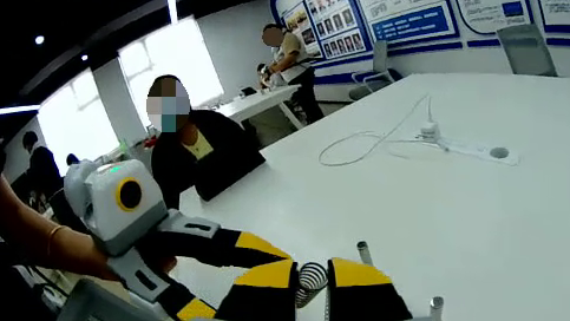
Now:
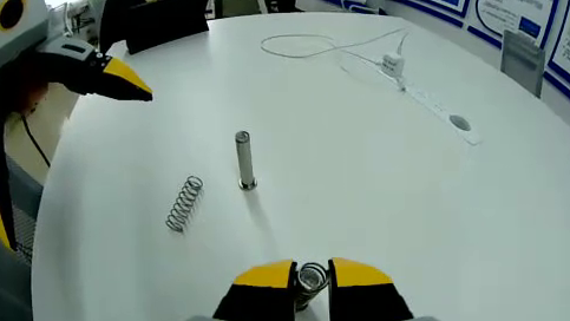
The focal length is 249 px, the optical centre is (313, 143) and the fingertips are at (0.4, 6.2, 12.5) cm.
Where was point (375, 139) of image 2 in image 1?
[446, 204]
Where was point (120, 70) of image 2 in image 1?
[252, 241]
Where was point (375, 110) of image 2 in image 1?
[436, 180]
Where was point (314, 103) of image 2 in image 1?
[390, 196]
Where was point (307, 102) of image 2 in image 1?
[385, 198]
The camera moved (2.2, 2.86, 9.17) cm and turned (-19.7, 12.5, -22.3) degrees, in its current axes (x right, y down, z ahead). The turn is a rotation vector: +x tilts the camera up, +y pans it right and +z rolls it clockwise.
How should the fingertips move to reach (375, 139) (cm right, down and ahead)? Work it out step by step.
In image 1: (446, 204)
Lens distortion: too large to triangulate
Estimated depth ≈ 29.3 cm
Right of the camera ≈ 7.5 cm
Down from the camera ≈ -0.4 cm
From the fingertips = (right, down, depth) - fingertips = (7.5, -0.4, 29.3) - (0.4, 6.2, 12.5) = (7.1, -6.6, 16.8) cm
Is that point where the fingertips would close? no
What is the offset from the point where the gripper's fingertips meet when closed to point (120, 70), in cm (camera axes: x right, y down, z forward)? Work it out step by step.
In image 1: (252, 241)
Lens distortion: too large to triangulate
Estimated depth ≈ 14.0 cm
Right of the camera ≈ -14.5 cm
Down from the camera ≈ -5.5 cm
From the fingertips = (right, down, depth) - fingertips = (-14.5, -5.5, 14.0) - (0.4, 6.2, 12.5) = (-14.9, -11.7, 1.5) cm
Is that point where the fingertips would close? no
